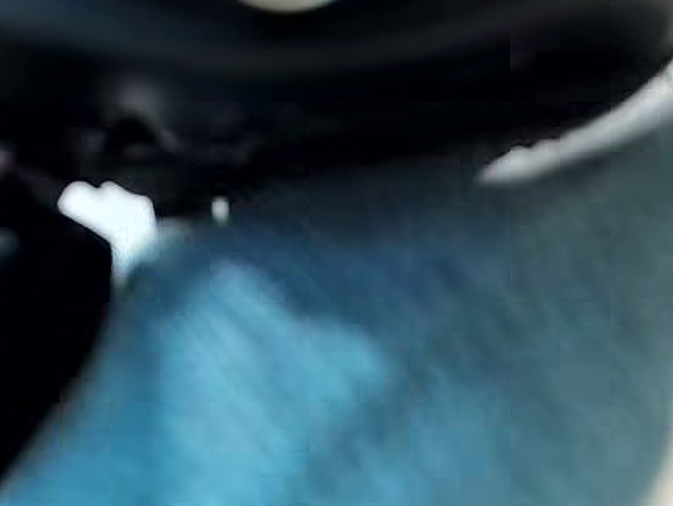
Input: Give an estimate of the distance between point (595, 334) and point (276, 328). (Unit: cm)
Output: Looks like 4.5 cm.
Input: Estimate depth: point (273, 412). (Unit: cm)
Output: I'd say 5.9 cm.
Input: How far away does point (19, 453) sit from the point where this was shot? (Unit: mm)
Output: 58 mm or so.
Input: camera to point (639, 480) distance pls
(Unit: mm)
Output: Roughly 72 mm.
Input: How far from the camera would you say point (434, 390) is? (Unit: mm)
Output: 61 mm or so.
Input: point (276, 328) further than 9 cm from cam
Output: no
